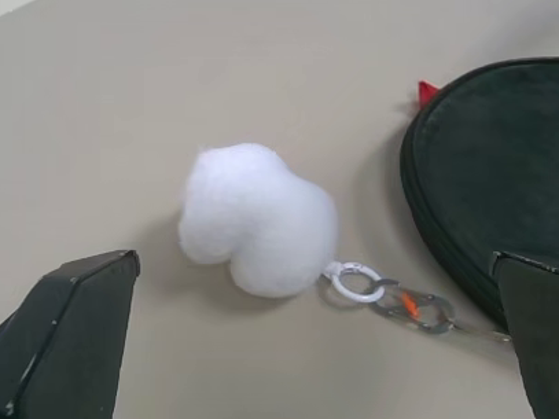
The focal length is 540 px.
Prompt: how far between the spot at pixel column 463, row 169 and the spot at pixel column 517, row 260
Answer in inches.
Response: ~6in

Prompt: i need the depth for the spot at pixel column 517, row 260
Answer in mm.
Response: Maybe 98mm.

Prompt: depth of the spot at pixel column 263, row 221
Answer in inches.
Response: It's roughly 7in from the lens.

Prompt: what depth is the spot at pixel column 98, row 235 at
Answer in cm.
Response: It's about 23cm away.

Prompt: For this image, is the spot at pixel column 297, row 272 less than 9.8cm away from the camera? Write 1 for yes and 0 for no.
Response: 0

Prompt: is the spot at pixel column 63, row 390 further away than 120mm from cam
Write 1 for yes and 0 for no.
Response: 0

